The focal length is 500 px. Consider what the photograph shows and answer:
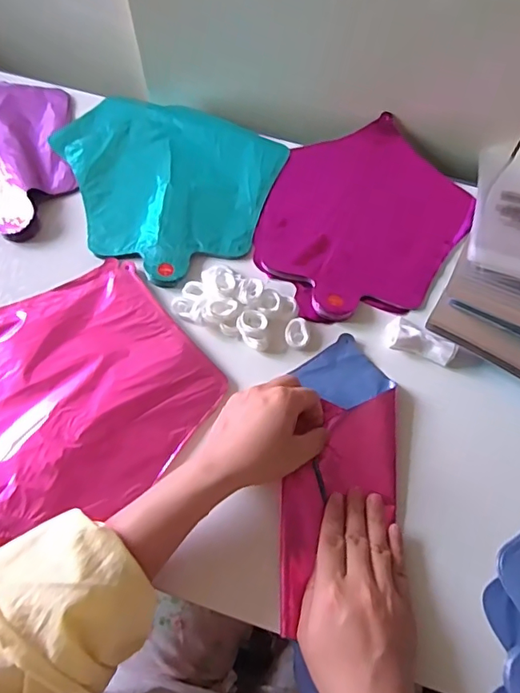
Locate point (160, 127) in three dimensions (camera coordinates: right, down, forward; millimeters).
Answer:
(-119, -262, 600)

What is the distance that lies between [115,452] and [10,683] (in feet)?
0.543

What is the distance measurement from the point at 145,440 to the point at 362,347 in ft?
0.696

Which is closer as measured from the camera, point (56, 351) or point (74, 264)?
point (56, 351)

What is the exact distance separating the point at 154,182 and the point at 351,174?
217mm

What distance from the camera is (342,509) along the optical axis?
0.393m

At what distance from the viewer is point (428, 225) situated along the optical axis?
53.1 cm

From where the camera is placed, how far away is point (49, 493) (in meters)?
0.401

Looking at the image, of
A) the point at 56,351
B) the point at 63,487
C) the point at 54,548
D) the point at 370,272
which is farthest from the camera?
the point at 370,272

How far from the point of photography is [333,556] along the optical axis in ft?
1.206

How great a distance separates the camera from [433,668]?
1.164 feet

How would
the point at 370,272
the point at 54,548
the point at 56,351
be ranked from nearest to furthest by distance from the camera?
the point at 54,548 < the point at 56,351 < the point at 370,272

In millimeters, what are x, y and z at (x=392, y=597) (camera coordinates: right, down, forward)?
(92, 174, 353)

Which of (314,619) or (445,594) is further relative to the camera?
(445,594)

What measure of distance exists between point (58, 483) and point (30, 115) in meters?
0.443

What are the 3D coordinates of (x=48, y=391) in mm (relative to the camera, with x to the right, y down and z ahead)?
(-185, 39, 442)

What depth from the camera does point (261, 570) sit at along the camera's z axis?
0.396 metres

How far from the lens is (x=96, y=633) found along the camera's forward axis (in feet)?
1.024

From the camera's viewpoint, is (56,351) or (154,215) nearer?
(56,351)

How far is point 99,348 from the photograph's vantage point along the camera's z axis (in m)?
0.460

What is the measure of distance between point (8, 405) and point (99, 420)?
0.082 m

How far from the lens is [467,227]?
1.741 feet

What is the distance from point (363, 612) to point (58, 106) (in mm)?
627
